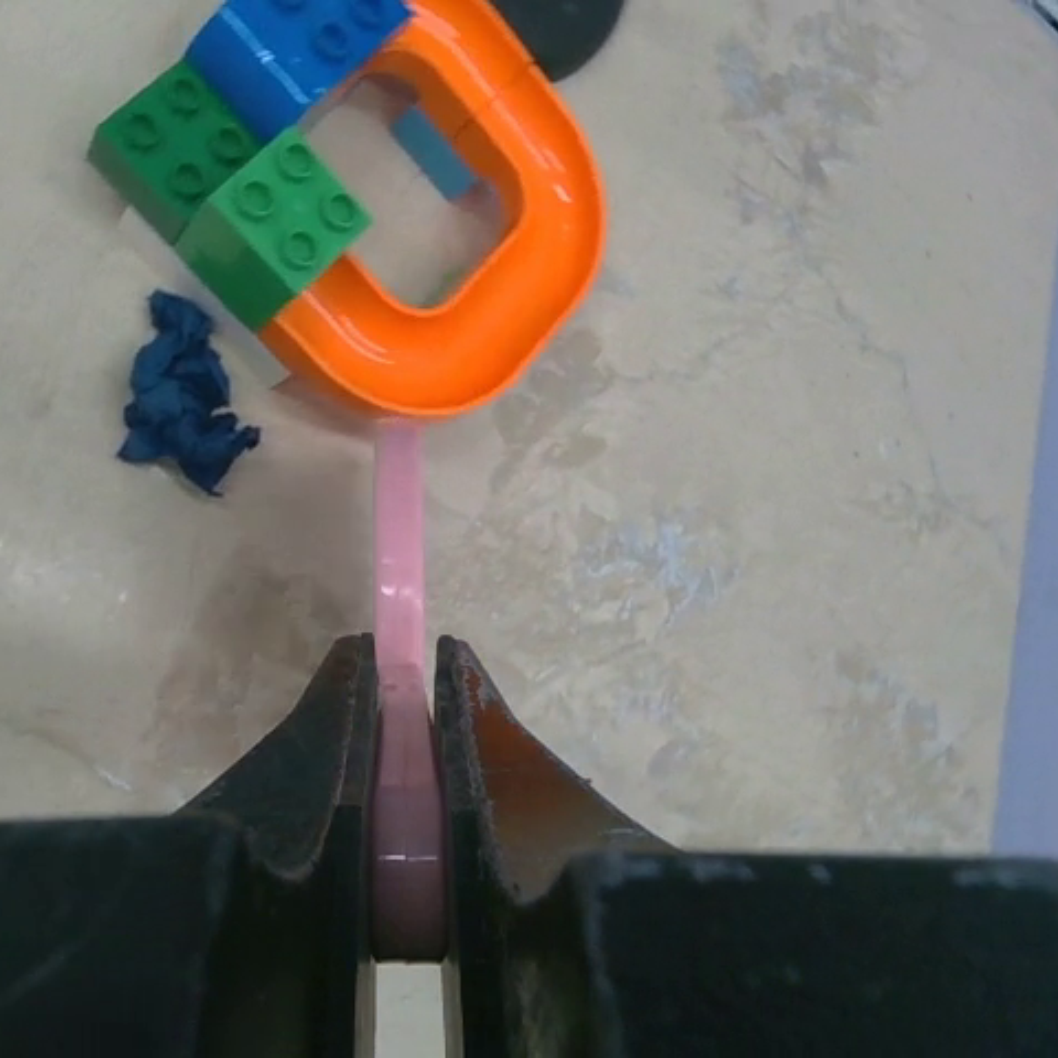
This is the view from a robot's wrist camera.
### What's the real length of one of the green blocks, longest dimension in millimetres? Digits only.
46

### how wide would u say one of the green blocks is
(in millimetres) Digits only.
31

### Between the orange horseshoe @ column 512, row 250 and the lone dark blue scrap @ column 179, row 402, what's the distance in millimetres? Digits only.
114

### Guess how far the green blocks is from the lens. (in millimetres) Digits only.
230

